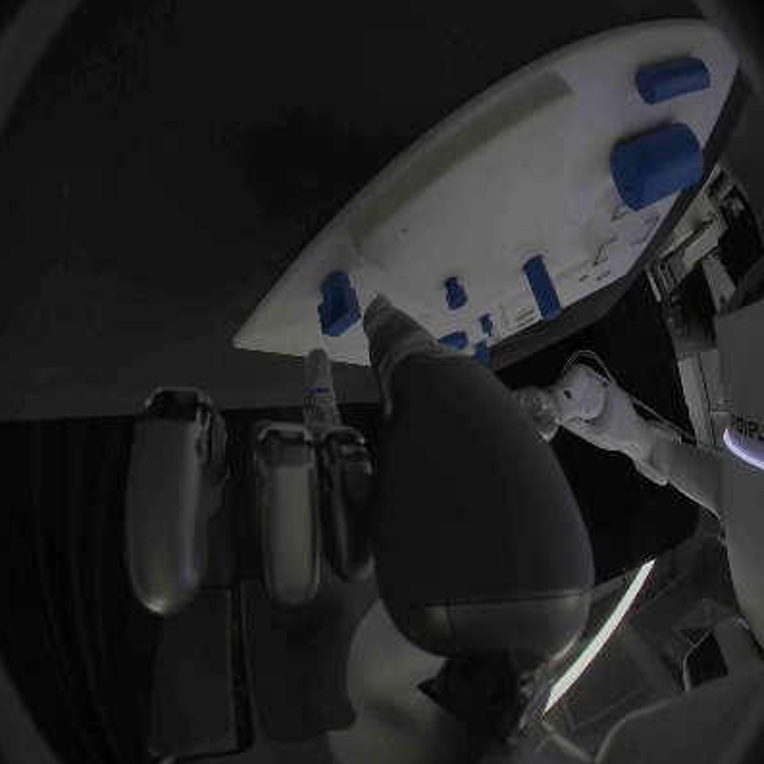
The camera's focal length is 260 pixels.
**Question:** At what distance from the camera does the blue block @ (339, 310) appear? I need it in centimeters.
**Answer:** 13.6 centimeters

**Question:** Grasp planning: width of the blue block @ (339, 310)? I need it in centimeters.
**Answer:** 2.2 centimeters

